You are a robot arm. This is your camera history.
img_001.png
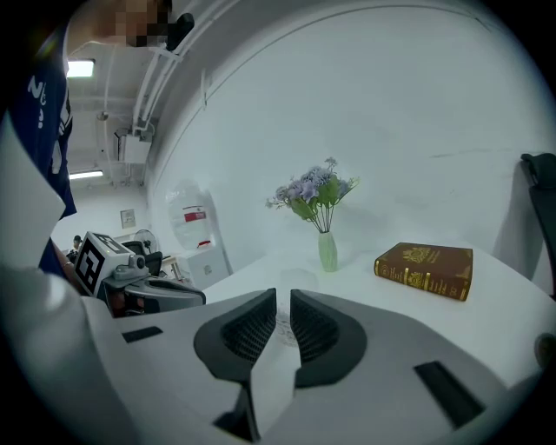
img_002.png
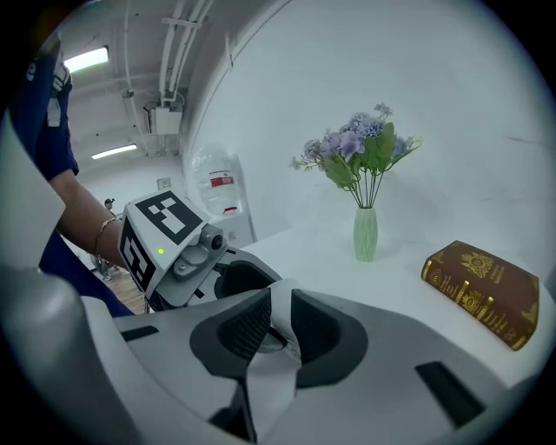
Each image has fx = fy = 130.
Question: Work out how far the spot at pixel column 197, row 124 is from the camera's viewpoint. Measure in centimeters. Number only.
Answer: 164.3

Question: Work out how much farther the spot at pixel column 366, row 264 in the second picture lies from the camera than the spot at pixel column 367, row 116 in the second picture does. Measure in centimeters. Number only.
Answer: 10.0

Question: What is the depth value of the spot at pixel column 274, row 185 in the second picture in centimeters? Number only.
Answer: 70.6

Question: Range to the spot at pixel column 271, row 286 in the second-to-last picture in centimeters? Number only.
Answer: 39.1

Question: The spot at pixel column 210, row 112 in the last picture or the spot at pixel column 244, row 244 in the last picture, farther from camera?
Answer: spot at pixel column 210, row 112 in the last picture

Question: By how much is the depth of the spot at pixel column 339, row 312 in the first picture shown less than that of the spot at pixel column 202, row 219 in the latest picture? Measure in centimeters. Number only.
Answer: 7.6

